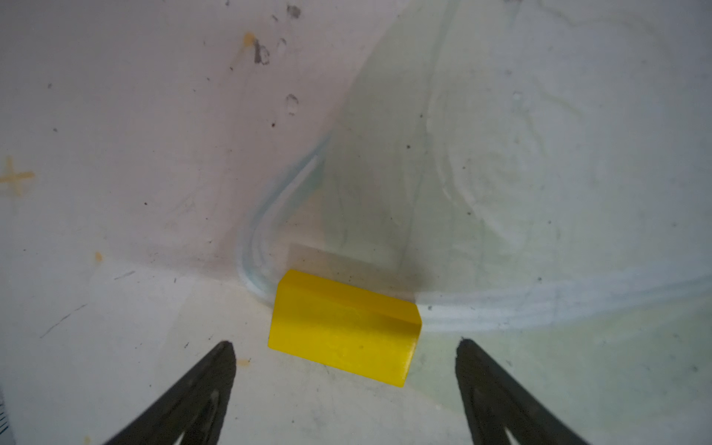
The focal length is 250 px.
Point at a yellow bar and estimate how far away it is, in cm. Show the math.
Pixel: (342, 331)
Edges: (274, 305), (415, 348)
Size in pixels = √((415 - 274)² + (348 - 305)²) = 147 px
Real size ≈ 6.0 cm
Depth = focal length × real size / size in pixels = 250 × 6.0 / 147 = 10.2 cm
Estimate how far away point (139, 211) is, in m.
0.120
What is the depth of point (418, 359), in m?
0.119
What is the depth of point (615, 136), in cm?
9.3
